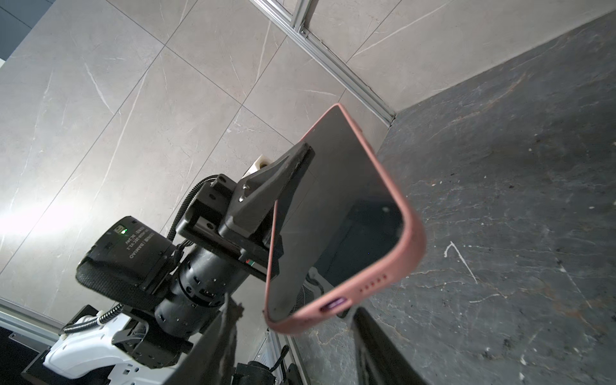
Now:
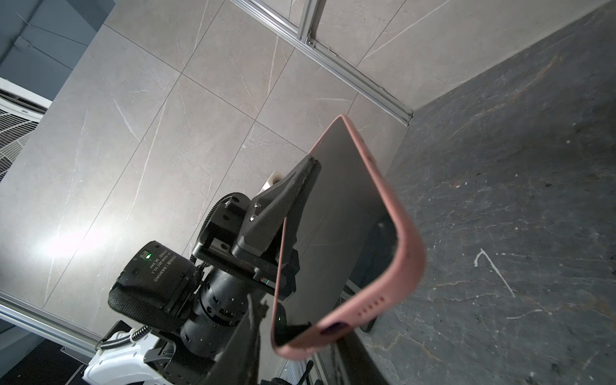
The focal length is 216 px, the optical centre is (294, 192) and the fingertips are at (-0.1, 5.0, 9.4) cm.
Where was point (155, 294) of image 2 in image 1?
[130, 270]
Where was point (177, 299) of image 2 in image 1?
[153, 277]
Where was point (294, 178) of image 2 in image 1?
[286, 162]
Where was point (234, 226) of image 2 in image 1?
[221, 206]
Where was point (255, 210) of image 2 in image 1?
[243, 192]
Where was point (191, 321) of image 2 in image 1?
[168, 300]
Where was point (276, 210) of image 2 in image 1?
[267, 192]
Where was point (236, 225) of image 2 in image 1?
[222, 205]
